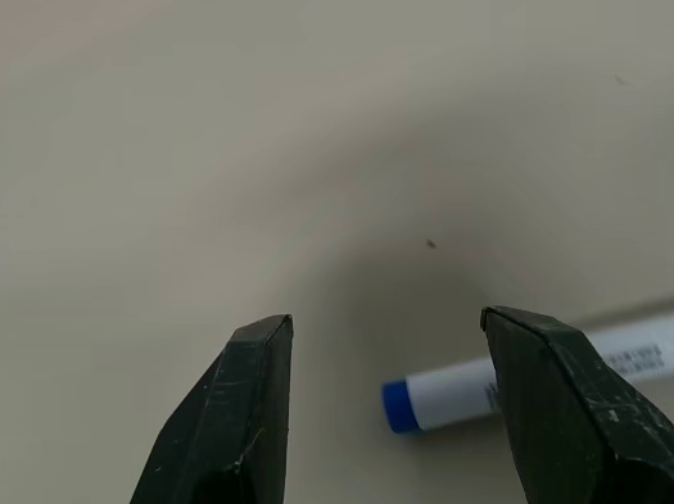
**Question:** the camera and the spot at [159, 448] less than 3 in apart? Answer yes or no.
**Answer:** Yes

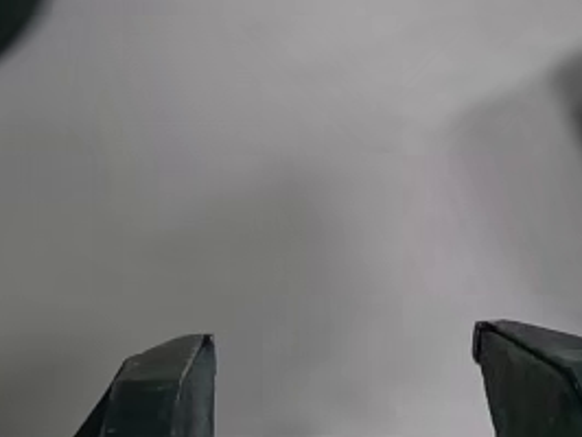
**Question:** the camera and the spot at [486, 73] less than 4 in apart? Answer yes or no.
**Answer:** No

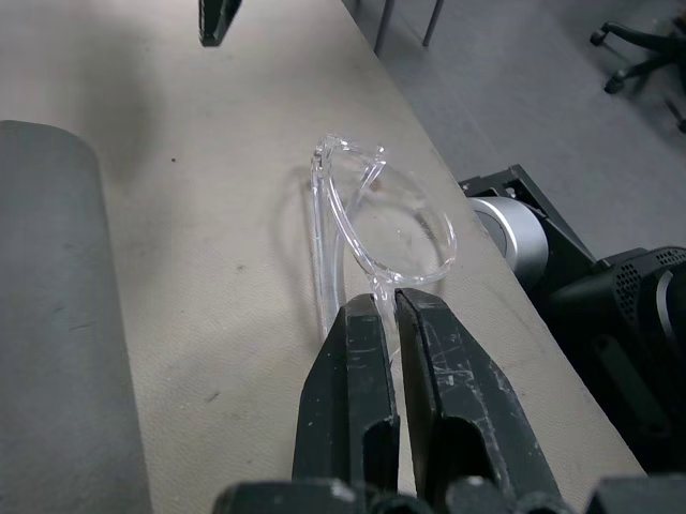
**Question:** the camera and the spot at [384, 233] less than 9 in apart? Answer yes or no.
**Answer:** Yes

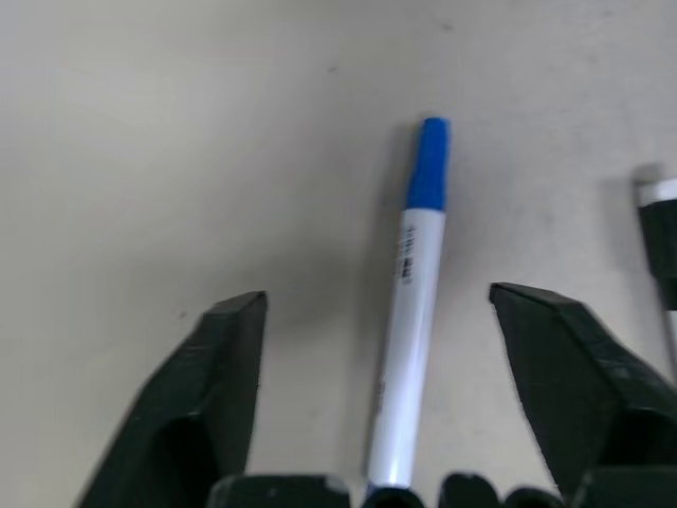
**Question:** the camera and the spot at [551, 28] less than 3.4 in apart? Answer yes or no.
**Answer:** No

